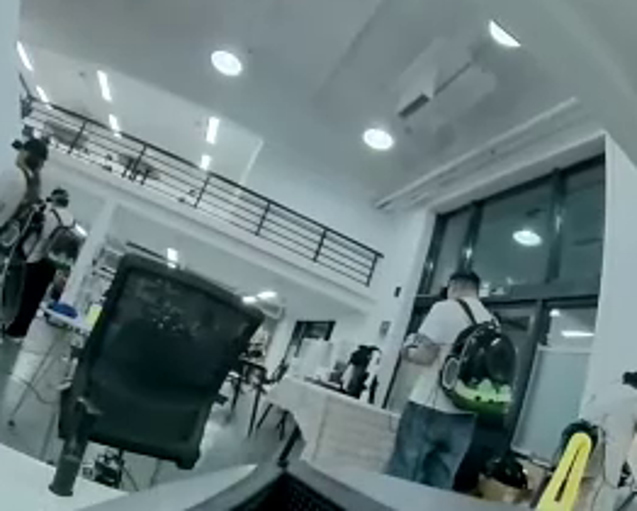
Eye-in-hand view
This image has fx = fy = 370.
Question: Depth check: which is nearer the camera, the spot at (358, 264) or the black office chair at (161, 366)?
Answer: the black office chair at (161, 366)

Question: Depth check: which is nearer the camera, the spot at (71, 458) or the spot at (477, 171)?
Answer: the spot at (71, 458)

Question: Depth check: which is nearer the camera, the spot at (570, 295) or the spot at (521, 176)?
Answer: the spot at (570, 295)

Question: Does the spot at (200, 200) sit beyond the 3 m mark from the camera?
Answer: yes

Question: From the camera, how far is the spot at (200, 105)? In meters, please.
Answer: around 6.16 m

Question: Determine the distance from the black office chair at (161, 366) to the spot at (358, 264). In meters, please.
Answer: around 6.11 m

